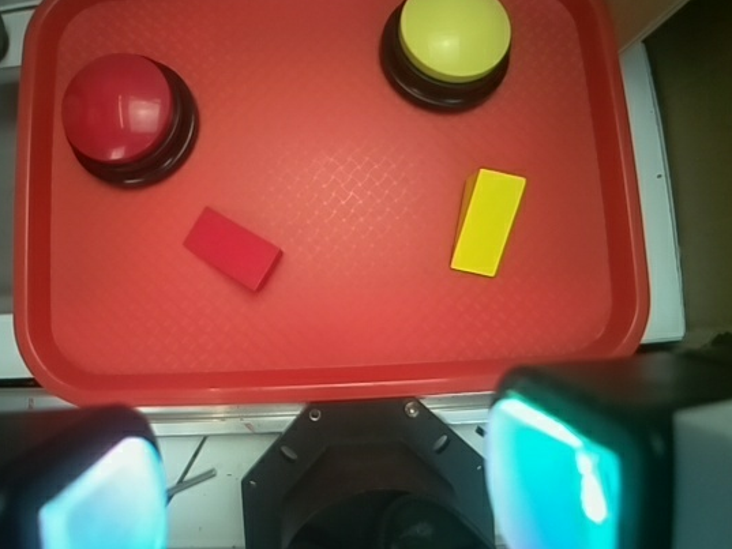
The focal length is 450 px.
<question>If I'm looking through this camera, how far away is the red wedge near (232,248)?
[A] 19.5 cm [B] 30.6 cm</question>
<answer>[B] 30.6 cm</answer>
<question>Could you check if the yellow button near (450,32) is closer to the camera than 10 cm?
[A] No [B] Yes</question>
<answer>[A] No</answer>
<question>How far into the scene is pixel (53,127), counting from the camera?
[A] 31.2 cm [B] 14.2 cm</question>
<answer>[A] 31.2 cm</answer>
